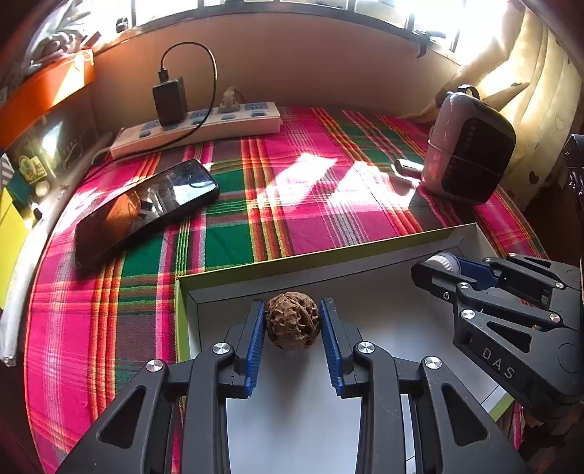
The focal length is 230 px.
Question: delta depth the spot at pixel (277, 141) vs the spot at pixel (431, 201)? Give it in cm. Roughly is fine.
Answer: about 5 cm

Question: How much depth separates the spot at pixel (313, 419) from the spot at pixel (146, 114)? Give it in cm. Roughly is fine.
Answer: about 23 cm

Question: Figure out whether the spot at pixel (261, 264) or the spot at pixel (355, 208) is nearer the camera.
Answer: the spot at pixel (261, 264)

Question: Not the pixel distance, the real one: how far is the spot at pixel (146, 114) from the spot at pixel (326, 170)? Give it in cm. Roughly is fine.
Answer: about 39 cm

